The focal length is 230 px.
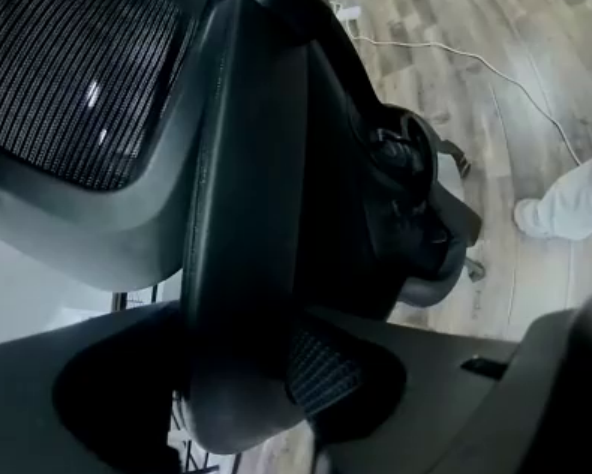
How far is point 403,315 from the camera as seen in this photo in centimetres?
97.7

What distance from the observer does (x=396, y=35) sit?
0.938 metres

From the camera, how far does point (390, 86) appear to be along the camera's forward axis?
1012 millimetres

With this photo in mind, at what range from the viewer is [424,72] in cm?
87.4

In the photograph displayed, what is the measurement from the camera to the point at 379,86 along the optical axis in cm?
105.3

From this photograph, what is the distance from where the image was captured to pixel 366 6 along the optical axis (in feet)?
3.428
